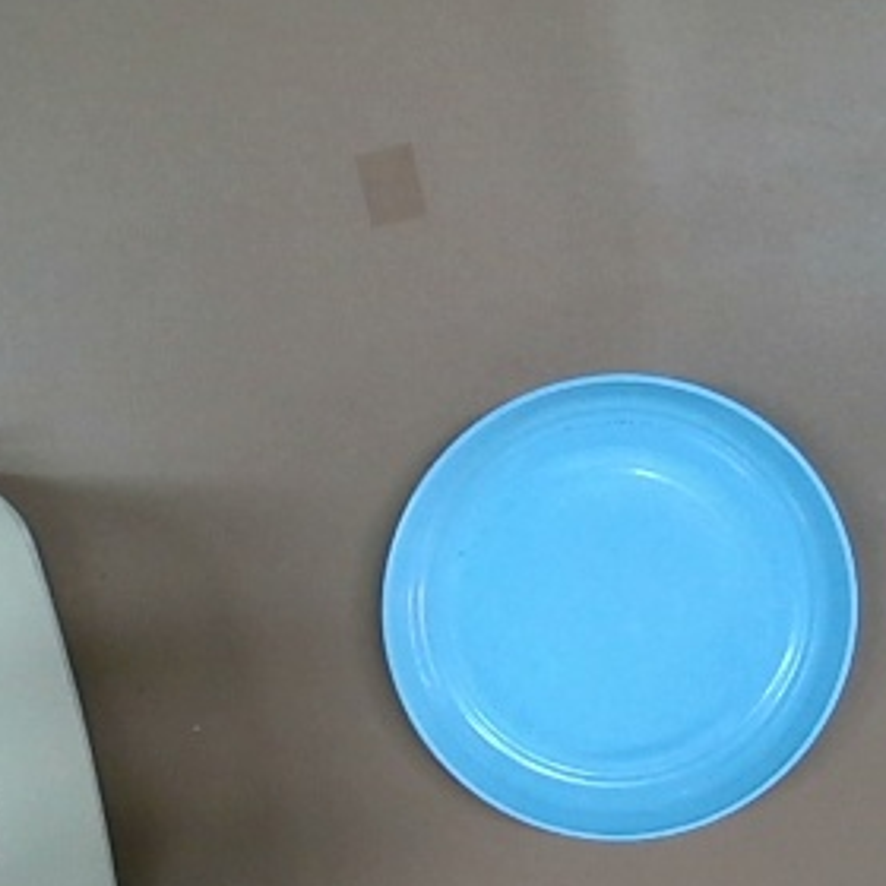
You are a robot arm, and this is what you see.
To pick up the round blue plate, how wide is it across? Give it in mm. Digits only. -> 198
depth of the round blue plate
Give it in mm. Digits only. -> 527
